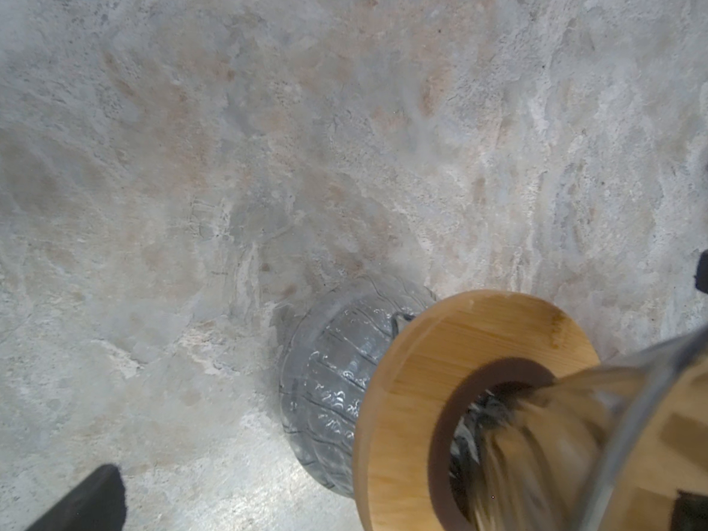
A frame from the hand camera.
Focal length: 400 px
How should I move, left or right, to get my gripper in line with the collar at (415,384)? right
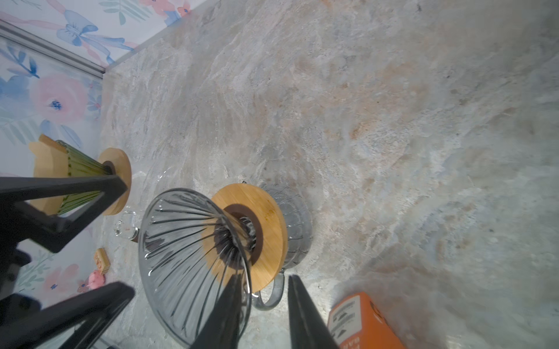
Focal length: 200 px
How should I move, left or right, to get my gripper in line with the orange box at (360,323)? right
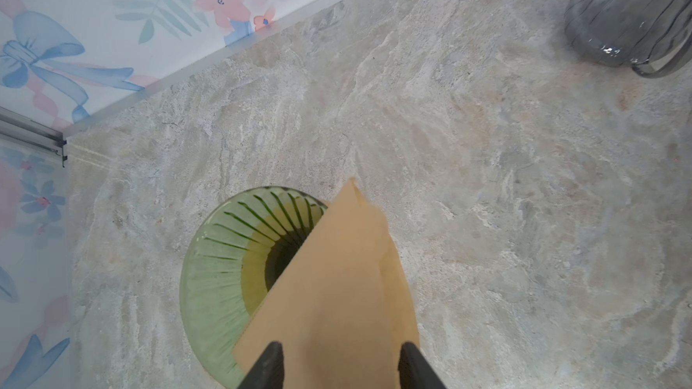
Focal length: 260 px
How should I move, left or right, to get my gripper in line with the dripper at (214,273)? left
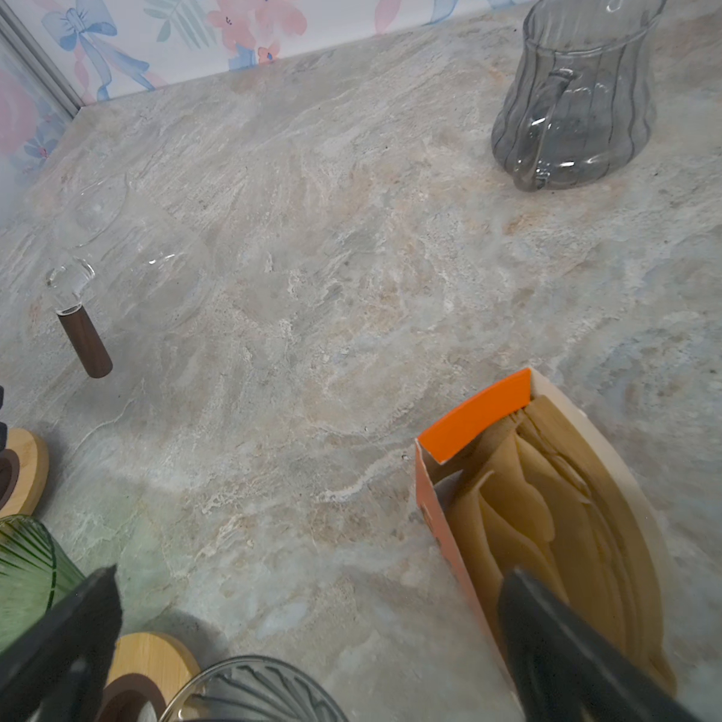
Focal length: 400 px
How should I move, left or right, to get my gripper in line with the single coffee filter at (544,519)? right
